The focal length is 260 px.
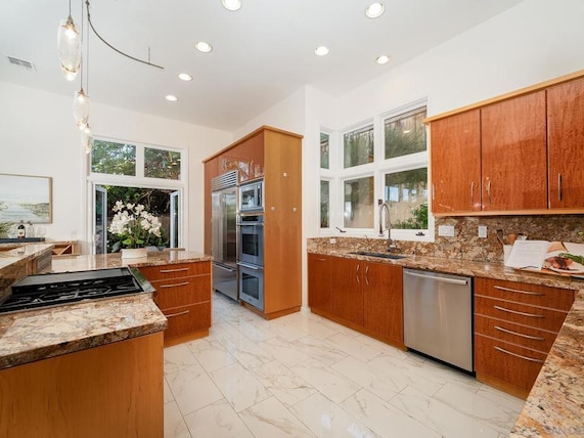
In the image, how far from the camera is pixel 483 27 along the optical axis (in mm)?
2460

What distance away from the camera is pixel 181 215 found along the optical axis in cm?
504

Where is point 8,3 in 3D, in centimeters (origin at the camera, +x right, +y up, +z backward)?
(-245, 186, -233)

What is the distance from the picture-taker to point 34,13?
2.45m

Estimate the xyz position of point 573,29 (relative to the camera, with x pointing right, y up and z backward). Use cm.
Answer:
(223, 150, -200)

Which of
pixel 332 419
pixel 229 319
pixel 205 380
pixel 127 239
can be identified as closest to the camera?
pixel 332 419

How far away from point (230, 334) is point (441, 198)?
8.66 ft

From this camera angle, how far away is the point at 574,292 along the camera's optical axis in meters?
1.52

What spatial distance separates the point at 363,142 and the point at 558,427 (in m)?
3.64

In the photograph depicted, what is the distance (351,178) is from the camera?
12.7 feet

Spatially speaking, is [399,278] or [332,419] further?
[399,278]

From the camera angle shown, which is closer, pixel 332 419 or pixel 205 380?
pixel 332 419

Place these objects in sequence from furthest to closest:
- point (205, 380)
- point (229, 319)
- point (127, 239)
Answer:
point (229, 319) > point (127, 239) > point (205, 380)

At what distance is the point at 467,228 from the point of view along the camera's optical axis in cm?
250

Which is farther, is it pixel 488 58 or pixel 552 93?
pixel 488 58

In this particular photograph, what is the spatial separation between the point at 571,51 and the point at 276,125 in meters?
3.30

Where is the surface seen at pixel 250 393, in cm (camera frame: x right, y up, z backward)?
(-31, -129, -193)

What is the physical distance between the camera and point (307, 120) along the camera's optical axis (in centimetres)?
364

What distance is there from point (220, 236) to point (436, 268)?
3.30 metres

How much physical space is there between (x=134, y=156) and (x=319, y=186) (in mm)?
3301

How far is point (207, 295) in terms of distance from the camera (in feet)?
9.26

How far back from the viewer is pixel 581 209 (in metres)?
1.71

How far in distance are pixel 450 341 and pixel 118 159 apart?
5.23m
